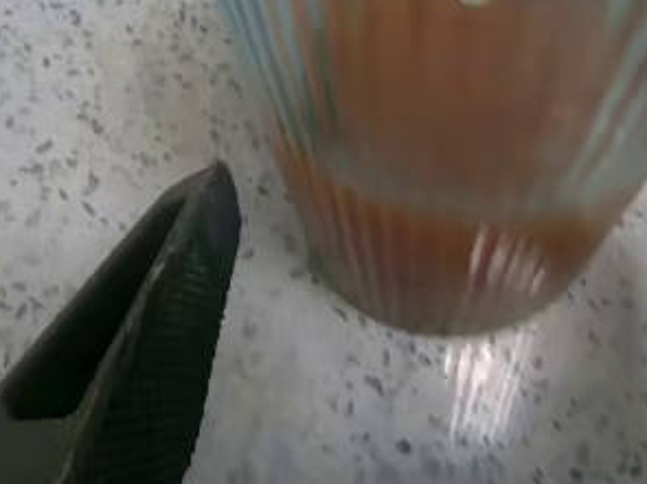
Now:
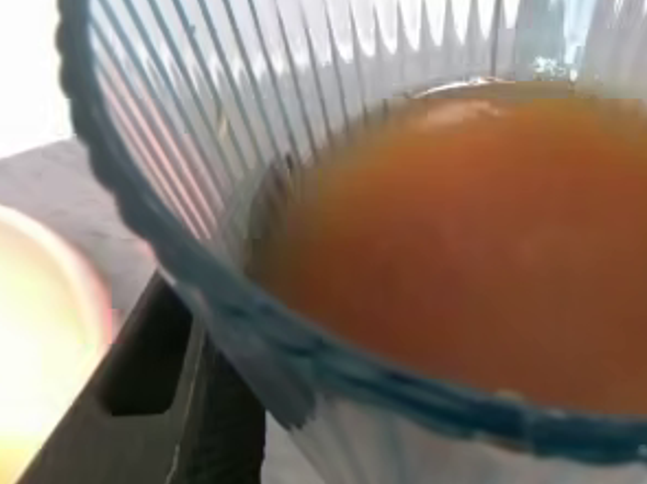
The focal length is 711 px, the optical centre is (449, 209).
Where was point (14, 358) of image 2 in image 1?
out of view
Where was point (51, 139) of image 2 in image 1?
out of view
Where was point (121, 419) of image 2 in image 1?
on the gripper
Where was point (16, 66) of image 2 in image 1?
out of view
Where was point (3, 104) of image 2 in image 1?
out of view
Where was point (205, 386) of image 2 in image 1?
on the gripper
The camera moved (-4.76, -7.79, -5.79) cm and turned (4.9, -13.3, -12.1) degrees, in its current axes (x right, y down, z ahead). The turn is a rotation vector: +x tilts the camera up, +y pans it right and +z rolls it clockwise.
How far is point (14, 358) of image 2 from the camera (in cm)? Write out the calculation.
In image 1: out of view, so can't triangulate
Depth by eye ≈ 22.8 cm
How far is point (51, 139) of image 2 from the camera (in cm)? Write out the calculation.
In image 1: out of view, so can't triangulate
Depth by eye ≈ 30.3 cm
